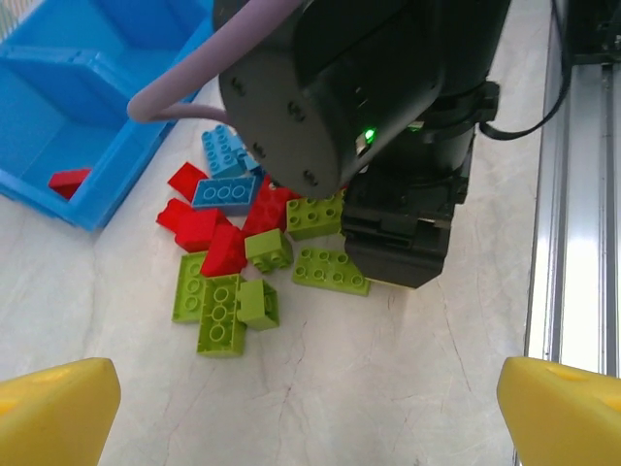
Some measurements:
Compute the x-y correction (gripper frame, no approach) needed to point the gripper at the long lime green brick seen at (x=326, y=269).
0.7 inches to the right, 3.5 inches down
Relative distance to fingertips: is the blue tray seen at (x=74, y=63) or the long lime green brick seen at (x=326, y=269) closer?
the long lime green brick
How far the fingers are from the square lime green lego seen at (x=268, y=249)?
~8.6 inches
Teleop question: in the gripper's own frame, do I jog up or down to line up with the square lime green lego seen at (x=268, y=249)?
down
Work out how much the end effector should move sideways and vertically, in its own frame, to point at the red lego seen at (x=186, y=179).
4.8 inches to the left, 1.9 inches down
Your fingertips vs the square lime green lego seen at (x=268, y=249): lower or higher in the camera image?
lower
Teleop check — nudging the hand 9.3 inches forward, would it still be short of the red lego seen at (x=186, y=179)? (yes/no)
yes
